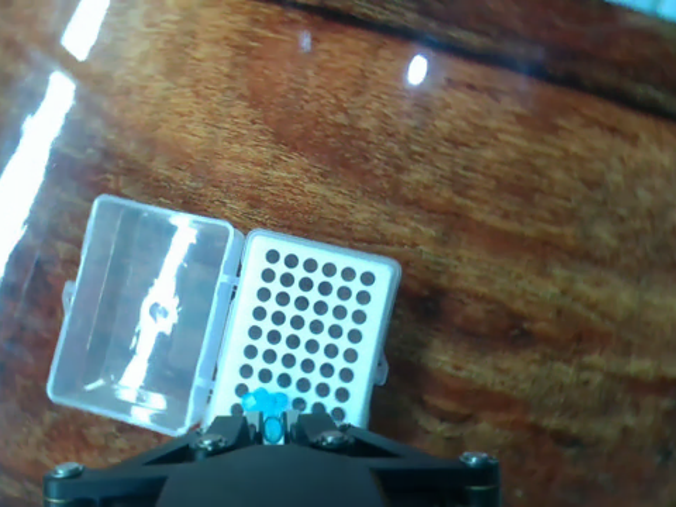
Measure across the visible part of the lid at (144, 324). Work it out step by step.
Real span ≈ 13.3 cm
Endpoints: (120, 419), (173, 212)
Span in the image = √((173 − 120)² + (419 − 212)²) = 214 px
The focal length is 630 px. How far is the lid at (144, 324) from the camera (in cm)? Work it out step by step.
Distance = focal length × real span ÷ span in the image = 630 × 13.3 ÷ 214 = 39.2 cm
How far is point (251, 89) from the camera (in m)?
0.408
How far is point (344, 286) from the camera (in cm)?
34.0
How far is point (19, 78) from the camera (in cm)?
41.7
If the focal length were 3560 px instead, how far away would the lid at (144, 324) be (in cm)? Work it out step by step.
Distance = focal length × real span ÷ span in the image = 3560 × 13.3 ÷ 214 = 221.3 cm
